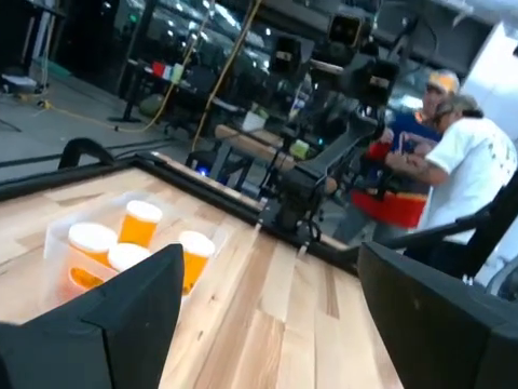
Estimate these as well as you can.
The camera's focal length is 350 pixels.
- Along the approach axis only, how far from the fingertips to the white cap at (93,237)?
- approximately 0.205 m
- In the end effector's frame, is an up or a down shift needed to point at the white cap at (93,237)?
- down
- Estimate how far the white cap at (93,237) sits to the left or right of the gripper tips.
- 0.155 m to the left
